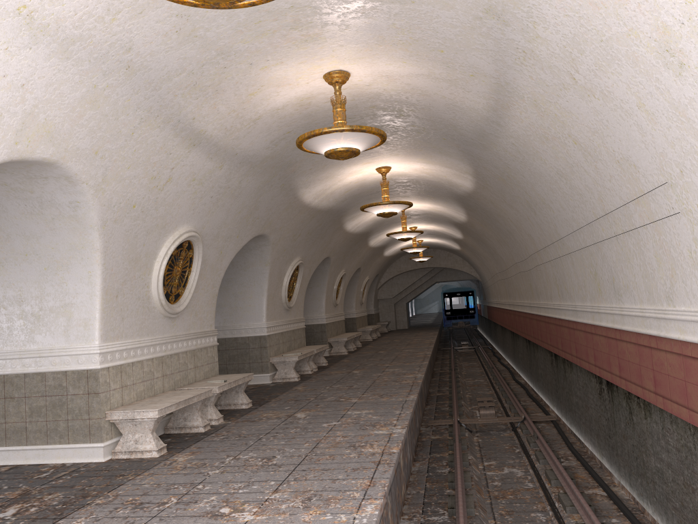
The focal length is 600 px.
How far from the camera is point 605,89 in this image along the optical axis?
4476 millimetres

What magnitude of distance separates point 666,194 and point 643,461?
11.4 feet

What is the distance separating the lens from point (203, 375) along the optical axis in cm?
910

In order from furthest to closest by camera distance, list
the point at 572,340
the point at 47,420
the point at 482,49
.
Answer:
the point at 572,340, the point at 47,420, the point at 482,49

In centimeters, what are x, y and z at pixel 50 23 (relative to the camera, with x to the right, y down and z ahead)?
(-205, -163, 414)

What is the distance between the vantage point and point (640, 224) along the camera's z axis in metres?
5.36

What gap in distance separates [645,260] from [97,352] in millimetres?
5553

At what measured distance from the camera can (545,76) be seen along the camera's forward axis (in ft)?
16.7

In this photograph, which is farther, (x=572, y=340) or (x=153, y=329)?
(x=572, y=340)

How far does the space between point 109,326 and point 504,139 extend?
5.16 metres

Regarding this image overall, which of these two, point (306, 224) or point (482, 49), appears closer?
point (482, 49)

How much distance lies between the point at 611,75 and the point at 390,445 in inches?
157

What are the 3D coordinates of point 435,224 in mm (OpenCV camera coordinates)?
(2868, -1235, 20103)

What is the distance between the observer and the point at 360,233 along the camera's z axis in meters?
18.0

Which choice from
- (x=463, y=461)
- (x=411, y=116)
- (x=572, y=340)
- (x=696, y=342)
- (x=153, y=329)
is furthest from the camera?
(x=572, y=340)

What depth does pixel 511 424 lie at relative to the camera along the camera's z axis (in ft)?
39.1

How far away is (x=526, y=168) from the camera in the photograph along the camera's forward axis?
7882 millimetres

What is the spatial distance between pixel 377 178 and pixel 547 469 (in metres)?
6.51

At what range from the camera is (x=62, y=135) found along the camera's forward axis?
505cm

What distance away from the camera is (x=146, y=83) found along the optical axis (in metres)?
5.39

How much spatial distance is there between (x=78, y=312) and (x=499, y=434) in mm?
7879

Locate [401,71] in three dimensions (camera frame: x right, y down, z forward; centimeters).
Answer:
(57, -207, 656)
